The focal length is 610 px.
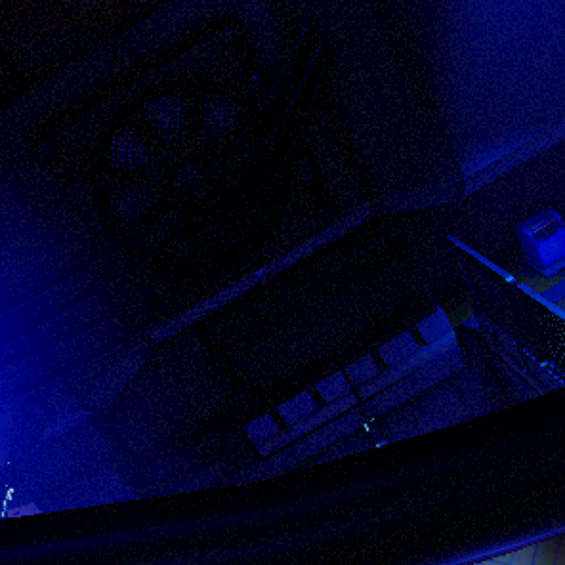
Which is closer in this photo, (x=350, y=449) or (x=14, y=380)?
(x=14, y=380)

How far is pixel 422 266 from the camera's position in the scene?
50.1 feet

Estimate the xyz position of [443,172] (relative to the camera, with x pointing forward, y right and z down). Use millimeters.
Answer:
(11964, 3092, -2166)

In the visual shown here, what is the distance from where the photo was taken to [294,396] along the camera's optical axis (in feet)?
44.4

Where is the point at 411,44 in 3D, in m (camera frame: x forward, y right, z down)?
(10.68, 2.23, -4.20)

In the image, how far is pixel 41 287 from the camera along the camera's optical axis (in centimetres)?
854

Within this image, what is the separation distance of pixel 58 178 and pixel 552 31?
9.60 m

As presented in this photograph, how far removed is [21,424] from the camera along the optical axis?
10951 mm

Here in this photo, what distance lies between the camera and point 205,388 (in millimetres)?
15144

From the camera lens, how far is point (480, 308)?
1284cm

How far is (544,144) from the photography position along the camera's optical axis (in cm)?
1251

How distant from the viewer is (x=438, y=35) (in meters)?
10.7

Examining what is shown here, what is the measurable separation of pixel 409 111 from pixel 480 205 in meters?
4.44

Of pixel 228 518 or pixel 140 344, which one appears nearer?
pixel 228 518

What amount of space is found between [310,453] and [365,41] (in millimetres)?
8773

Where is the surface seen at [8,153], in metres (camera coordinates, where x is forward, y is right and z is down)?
(11.25, -5.24, -2.48)

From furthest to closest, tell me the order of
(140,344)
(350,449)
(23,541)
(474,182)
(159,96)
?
1. (350,449)
2. (140,344)
3. (474,182)
4. (159,96)
5. (23,541)

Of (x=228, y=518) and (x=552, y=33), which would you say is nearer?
(x=228, y=518)

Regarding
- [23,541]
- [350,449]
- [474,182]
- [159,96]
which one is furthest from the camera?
[350,449]

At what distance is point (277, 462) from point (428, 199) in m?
6.66

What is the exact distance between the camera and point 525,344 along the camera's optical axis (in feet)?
37.2

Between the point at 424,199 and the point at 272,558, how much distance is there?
496 inches

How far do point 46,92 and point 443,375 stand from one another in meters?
10.1
